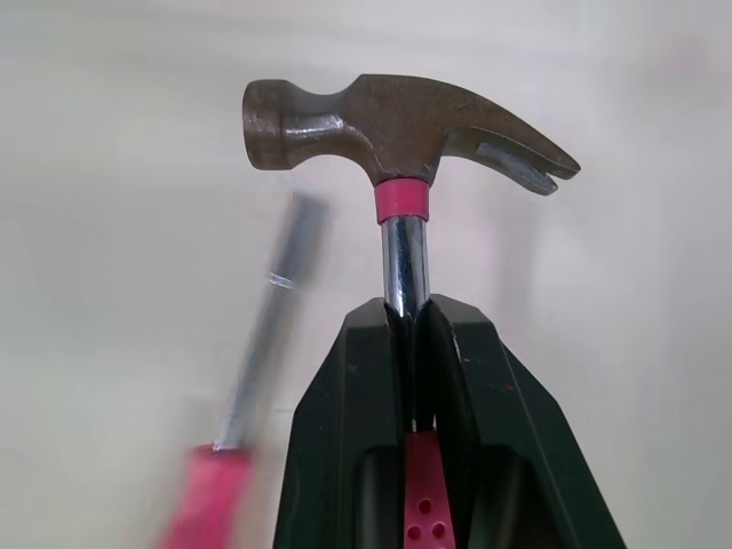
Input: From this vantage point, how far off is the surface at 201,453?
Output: 0.128 metres
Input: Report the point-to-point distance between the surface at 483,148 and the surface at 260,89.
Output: 0.051 metres
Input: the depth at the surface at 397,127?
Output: 0.097 metres
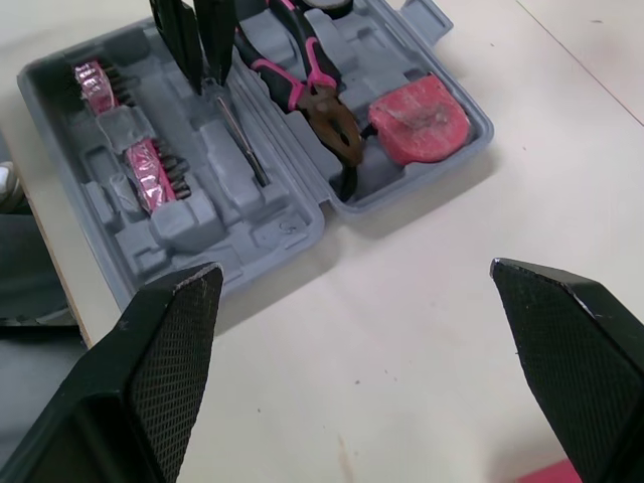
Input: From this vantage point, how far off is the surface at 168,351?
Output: 0.068 metres
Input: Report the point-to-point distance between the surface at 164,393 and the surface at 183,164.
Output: 0.202 metres
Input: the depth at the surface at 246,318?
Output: 0.221 metres
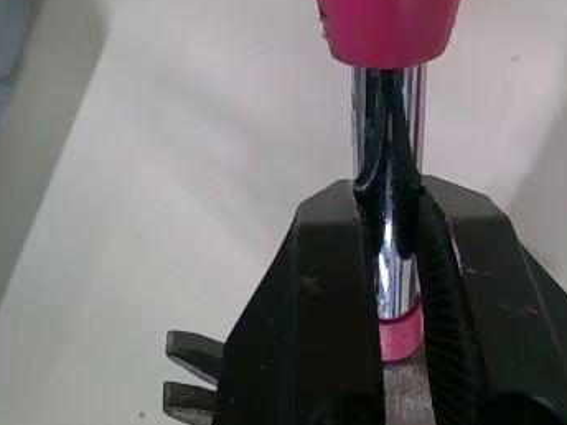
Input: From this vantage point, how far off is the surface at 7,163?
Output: 0.158 metres
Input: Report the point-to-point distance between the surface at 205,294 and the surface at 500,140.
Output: 0.073 metres
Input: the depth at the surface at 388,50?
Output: 0.078 metres
